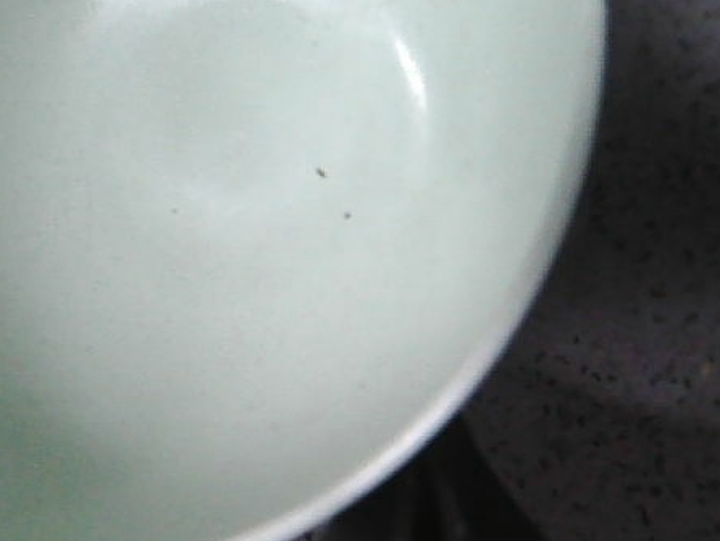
Q1. Work out how far pixel (422, 378) is from the camera's viewpoint. (in inches) No need to be exact. Spell it out.
A1. Four inches.

Q2. Measure the straight-line distance from pixel (540, 37) to pixel (86, 456). (in inches) No need to be exact. Spell it out.
A2. Four inches.

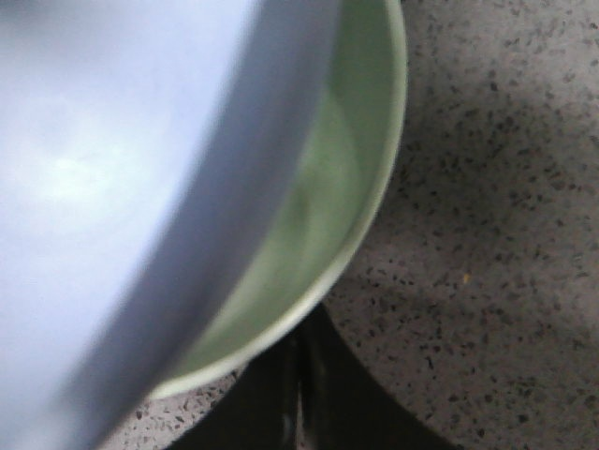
Q3. Work out how far pixel (498, 128) is from the camera's viewpoint. (in inches) No need to be exact. Spell it out.
A3. Six inches.

Q4. Measure the straight-line distance from pixel (498, 128) to pixel (308, 359). (in inches) No need to be exact. Spell it out.
A4. Four inches.

